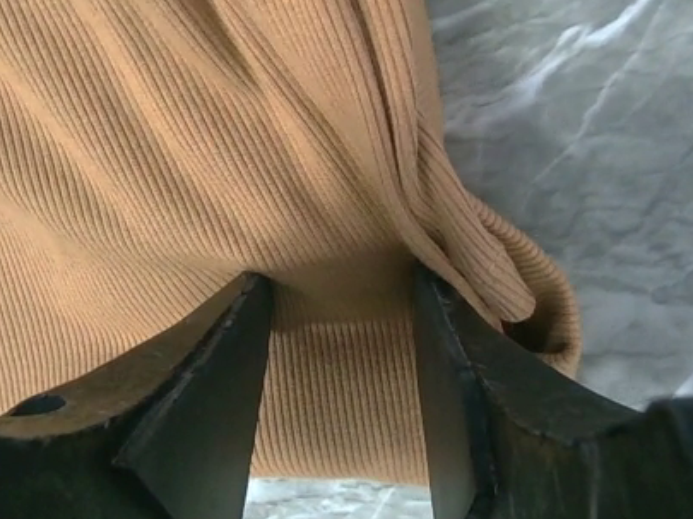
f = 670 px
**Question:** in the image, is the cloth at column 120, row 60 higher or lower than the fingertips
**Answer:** higher

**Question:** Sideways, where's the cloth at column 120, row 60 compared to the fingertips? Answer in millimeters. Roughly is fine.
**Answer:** 42 mm left

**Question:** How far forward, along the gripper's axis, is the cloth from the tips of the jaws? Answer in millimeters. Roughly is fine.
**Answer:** 21 mm

